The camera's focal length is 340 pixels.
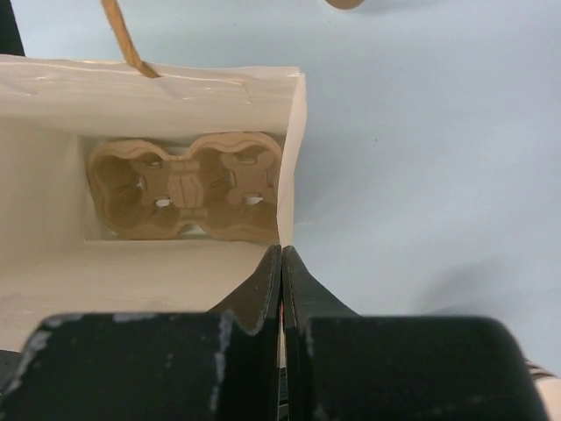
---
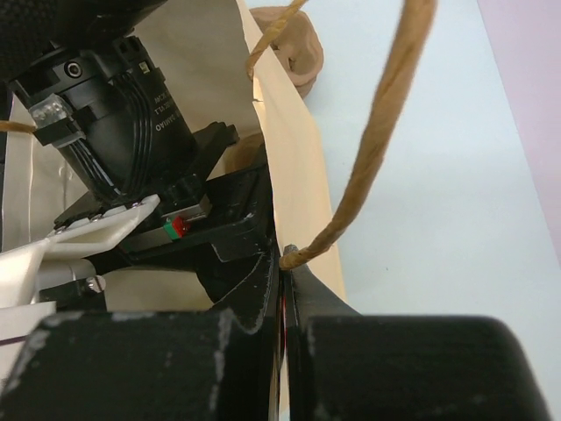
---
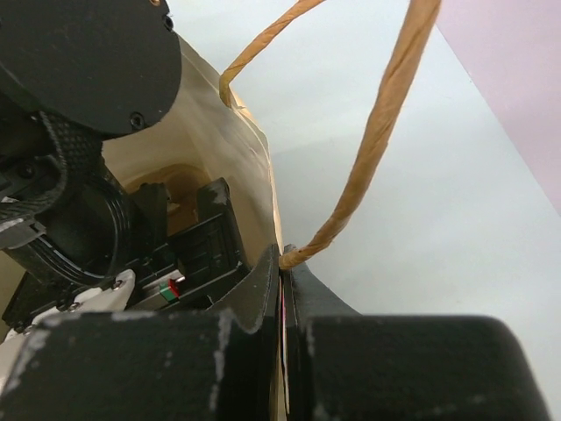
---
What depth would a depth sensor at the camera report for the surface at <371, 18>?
52.5 centimeters
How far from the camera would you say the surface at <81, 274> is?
15.5 centimeters
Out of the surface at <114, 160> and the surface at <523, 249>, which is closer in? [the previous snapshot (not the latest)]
the surface at <114, 160>
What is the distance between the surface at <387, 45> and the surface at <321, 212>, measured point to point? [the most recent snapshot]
28.1 centimeters
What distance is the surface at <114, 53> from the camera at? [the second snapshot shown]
15.3 centimeters
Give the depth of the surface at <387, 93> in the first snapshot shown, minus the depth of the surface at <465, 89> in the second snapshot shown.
-15.0 centimeters
